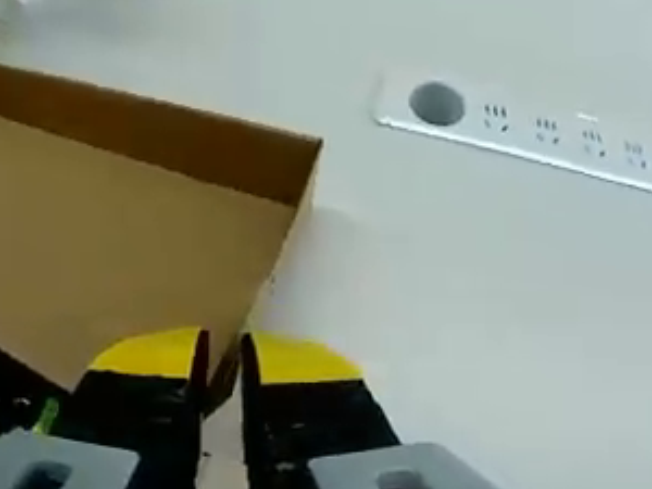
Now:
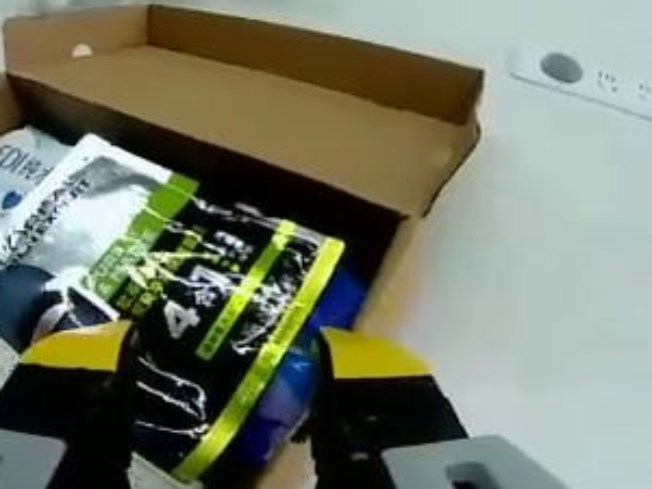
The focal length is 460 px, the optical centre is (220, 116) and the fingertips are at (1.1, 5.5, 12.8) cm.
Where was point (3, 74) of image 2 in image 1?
out of view
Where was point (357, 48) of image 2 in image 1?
[171, 117]
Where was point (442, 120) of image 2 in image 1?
[271, 201]
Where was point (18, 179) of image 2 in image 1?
out of view
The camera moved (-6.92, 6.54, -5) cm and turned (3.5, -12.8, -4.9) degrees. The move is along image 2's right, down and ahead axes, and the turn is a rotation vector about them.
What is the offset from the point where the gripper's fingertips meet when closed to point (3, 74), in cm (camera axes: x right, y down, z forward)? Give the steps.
In image 1: out of view, so can't triangulate
Depth by eye ≈ 31.3 cm
Right of the camera ≈ -16.1 cm
Down from the camera ≈ -3.1 cm
Offset = (right, down, depth) - fingertips = (-16.1, -3.1, 31.3) - (1.1, 5.5, 12.8) = (-17.2, -8.6, 18.5) cm
Between the fingers? no
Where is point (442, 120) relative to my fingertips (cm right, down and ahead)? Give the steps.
In image 1: (271, 201)
Lens distortion: significant, but it mostly cancels in the depth
Corrected for the turn = (271, 201) rotated by (-3.5, 12.8, 4.9) degrees = (372, 245)
Parallax in y = 245 - 120 = 125 px
Pixels from centre = 245 - 116 = 129 px
Depth = (focal length × move down - pixels from centre × move ahead) / parallax = (460 × 6.54 - 129 × (-5)) / 125 = (3008.4 - (-645)) / 125 = 3653.4 / 125 = 29.2 cm
Right of the camera ≈ 15.3 cm
Down from the camera ≈ 0.2 cm
Offset = (right, down, depth) - fingertips = (15.3, 0.2, 29.2) - (1.1, 5.5, 12.8) = (14.2, -5.3, 16.4) cm
Between the fingers? no
